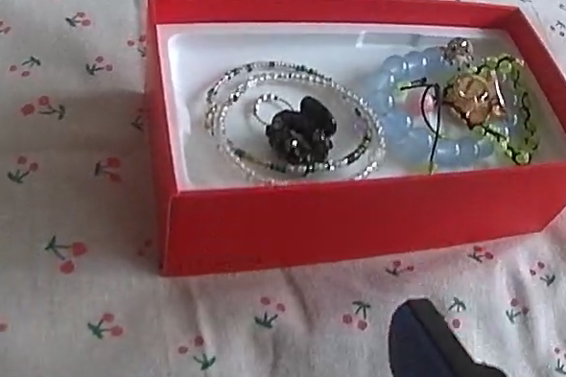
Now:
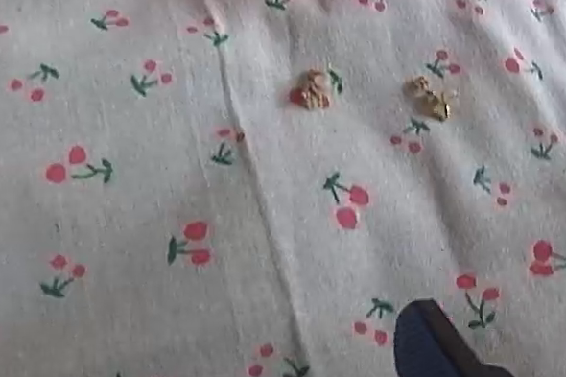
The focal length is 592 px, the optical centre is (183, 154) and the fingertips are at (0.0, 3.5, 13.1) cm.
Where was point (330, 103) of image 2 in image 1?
out of view
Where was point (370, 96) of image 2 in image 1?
out of view
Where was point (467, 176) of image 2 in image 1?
out of view
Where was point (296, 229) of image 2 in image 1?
out of view
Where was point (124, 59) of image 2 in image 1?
out of view
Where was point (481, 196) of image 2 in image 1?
out of view
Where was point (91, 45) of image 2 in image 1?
[87, 358]
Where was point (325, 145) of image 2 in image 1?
out of view
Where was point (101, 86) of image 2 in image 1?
out of view
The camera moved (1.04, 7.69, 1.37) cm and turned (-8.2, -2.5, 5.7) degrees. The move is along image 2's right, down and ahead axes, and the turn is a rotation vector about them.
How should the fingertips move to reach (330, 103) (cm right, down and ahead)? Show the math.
In image 1: out of view, so can't triangulate
Depth ~ 17.9 cm
Right of the camera = (x - centre x) * depth / focal length = (330 - 183) * 17.9 / 592 = 4.4 cm
Down from the camera = (y - centre y) * depth / focal length = (103 - 154) * 17.9 / 592 = -1.5 cm
From the fingertips = (right, down, depth) - fingertips = (4.4, -1.5, 17.9) - (0.0, 3.5, 13.1) = (4.4, -5.0, 4.8) cm
Between the fingers? no
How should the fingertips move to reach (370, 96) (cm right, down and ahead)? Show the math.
In image 1: out of view, so can't triangulate
Depth ~ 18.1 cm
Right of the camera ~ 5.9 cm
Down from the camera ~ -1.8 cm
From the fingertips = (right, down, depth) - fingertips = (5.9, -1.8, 18.1) - (0.0, 3.5, 13.1) = (5.9, -5.3, 5.0) cm
Between the fingers? no
